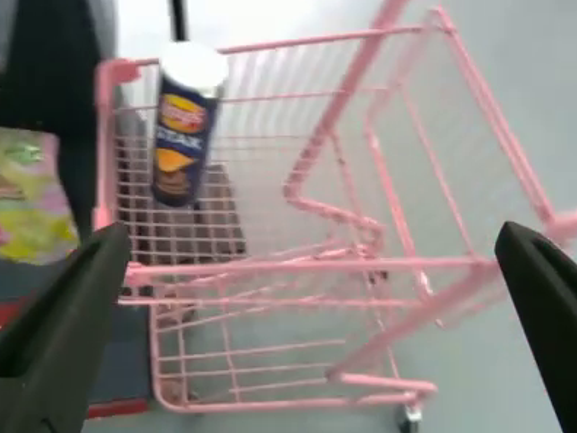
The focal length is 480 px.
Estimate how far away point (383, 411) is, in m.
1.132
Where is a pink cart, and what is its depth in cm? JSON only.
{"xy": [286, 247], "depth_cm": 136.3}
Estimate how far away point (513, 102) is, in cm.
182.1
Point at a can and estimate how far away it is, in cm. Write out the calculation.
Location: (193, 64)
Opposite edges: (156, 122), (213, 126)
Apparent size = sqrt((213 - 156)**2 + (126 - 122)**2) = 57 px
True size ~ 6.1 cm
Distance = focal length * true size / apparent size = 480 * 6.1 / 57 = 51.4 cm
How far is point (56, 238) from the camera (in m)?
0.645
